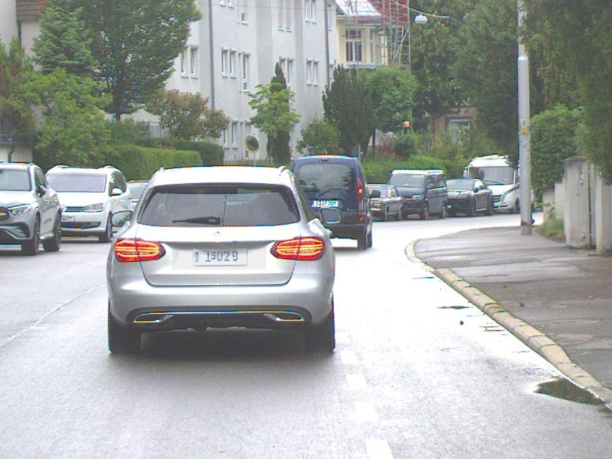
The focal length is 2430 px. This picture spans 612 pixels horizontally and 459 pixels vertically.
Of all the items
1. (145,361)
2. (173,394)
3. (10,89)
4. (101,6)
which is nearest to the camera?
(173,394)

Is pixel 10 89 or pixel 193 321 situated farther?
pixel 10 89

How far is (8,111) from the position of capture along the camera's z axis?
71024 mm

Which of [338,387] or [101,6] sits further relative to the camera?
[101,6]

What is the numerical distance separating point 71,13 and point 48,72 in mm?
2043

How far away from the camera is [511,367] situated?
18245mm

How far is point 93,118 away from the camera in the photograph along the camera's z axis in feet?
242

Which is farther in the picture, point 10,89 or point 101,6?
point 101,6

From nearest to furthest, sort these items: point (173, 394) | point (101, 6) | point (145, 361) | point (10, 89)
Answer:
point (173, 394), point (145, 361), point (10, 89), point (101, 6)

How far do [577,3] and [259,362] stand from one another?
32.9ft

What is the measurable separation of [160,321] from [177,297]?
0.69ft

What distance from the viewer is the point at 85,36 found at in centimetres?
7631

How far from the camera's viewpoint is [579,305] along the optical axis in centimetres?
2409

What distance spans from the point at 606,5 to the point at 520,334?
11.0 metres

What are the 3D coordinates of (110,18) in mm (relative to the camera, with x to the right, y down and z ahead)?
(-6259, -6706, 77669)

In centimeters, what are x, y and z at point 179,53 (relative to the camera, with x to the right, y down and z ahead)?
(-409, -567, 7854)

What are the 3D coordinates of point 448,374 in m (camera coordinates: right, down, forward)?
(1.04, 1.05, 17.73)

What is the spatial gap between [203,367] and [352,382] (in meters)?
1.67

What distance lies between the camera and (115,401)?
15877 millimetres

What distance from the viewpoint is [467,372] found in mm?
17661

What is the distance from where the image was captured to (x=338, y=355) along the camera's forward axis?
58.3 ft

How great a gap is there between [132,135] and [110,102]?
2539 mm

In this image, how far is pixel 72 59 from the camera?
76108 mm
